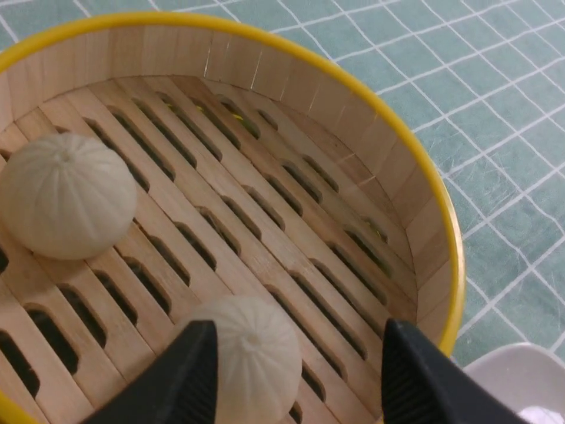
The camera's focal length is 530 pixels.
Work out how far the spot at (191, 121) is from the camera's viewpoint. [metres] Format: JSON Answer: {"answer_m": 0.274}
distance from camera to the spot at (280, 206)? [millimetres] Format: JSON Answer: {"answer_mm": 260}
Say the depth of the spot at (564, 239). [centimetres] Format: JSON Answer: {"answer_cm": 34.4}
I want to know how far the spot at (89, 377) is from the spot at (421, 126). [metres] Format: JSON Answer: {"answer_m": 0.268}
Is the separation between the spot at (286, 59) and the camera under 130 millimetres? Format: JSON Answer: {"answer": false}
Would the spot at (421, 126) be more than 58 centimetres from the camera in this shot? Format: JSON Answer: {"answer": false}
